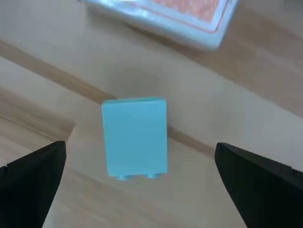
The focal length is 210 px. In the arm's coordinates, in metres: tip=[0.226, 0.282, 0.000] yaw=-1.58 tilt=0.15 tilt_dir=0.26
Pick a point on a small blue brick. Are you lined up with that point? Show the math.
Small blue brick: at (135, 137)
Spot straight below the gripper: (142, 150)
Error right in the image ≈ -0.004 m
Error up in the image ≈ 0.009 m
Image right, in the arm's axes = (cos(yaw), sin(yaw)) = (cos(-1.58), sin(-1.58)) = (-0.009, -1.000)
Image up, in the arm's axes = (-sin(yaw), cos(yaw)) = (1.000, -0.009)
Move = error right × image right + error up × image up = -0.004 × (-0.009, -1.000) + 0.009 × (1.000, -0.009) = (0.009, 0.004) m
Goal = tip + move = (0.226, 0.282) + (0.009, 0.004) = (0.235, 0.286) m
Distance to move = √(0.009² + 0.004²) = 0.010 m
Lined up (within 0.02 m)? 0.010 < 0.02, so yes
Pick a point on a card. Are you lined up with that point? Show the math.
Card: at (173, 18)
Spot straight below the gripper: (142, 150)
Error right in the image ≈ 0.011 m
Error up in the image ≈ 0.064 m
Image right, in the arm's axes = (cos(yaw), sin(yaw)) = (cos(-1.58), sin(-1.58)) = (-0.009, -1.000)
Image up, in the arm's axes = (-sin(yaw), cos(yaw)) = (1.000, -0.009)
Move = error right × image right + error up × image up = 0.011 × (-0.009, -1.000) + 0.064 × (1.000, -0.009) = (0.064, -0.012) m
Goal = tip + move = (0.226, 0.282) + (0.064, -0.012) = (0.290, 0.270) m
Distance to move = √(0.064² + (-0.012)²) = 0.065 m
Lined up (within 0.02 m)? 0.065 ≥ 0.02, so no
